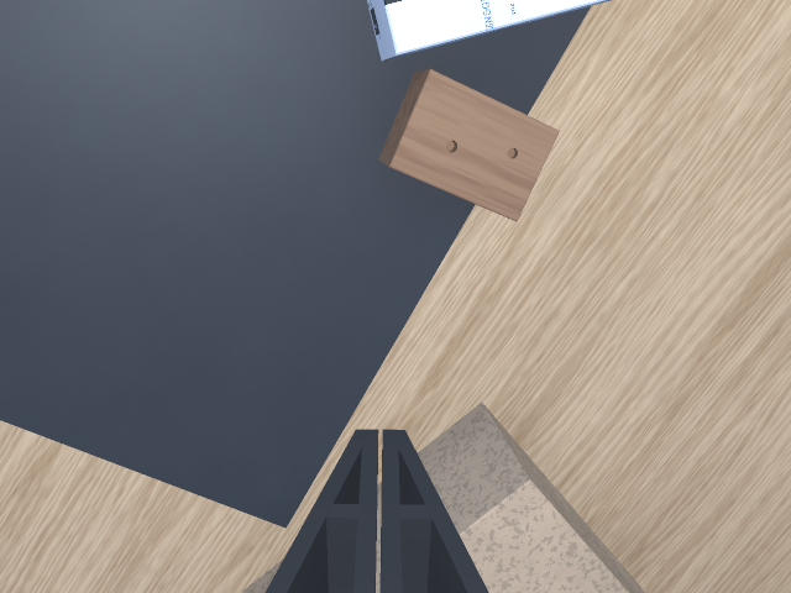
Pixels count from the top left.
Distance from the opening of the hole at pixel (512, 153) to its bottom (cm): 0.4
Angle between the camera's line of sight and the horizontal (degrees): 71
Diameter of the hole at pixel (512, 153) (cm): 0.5
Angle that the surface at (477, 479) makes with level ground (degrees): 90
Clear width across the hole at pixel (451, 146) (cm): 0.5
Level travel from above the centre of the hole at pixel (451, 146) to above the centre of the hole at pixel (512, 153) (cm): 2.9
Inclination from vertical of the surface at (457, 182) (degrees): 90
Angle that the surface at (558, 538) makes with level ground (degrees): 0
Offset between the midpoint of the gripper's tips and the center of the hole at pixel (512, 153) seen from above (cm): 9.5
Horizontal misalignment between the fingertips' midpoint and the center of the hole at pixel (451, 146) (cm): 7.2
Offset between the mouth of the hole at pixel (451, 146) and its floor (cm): 0.7
